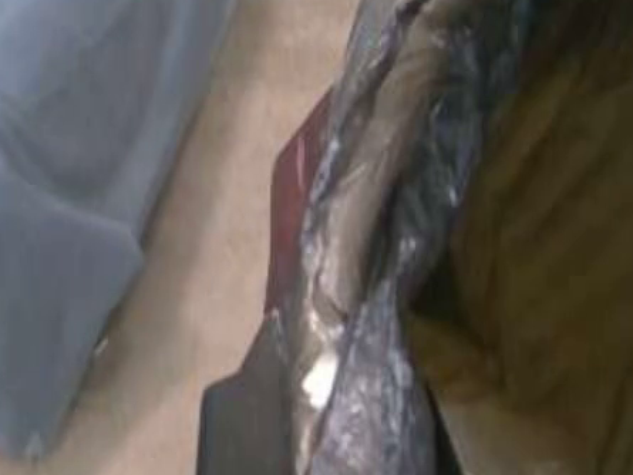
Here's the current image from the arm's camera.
### Pick the nearer of the point at (115, 132) and the point at (363, 91).
The nearer one is the point at (363, 91).

### Please report how much more distance separates the camera from the point at (224, 167) than from the point at (23, 67). Round it.
I'd say 0.43 meters.

### Which has the lower depth value, the point at (280, 70) or the point at (9, 83)?
That would be the point at (9, 83).

